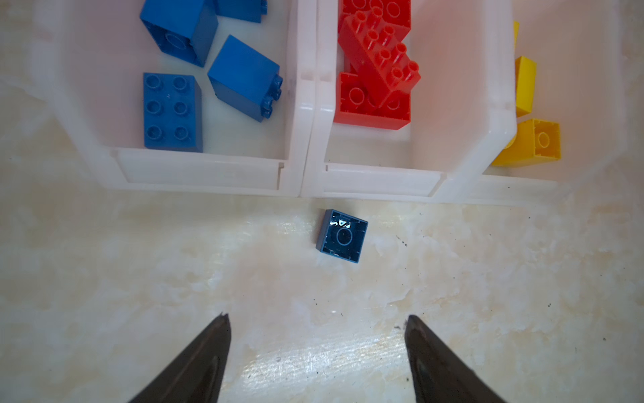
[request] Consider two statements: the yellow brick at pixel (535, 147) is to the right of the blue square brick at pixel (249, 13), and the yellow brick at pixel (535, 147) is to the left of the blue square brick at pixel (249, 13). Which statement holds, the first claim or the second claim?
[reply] the first claim
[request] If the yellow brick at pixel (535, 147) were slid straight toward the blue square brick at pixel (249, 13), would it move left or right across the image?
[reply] left
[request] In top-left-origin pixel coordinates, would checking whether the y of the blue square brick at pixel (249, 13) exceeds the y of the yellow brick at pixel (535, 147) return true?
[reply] no
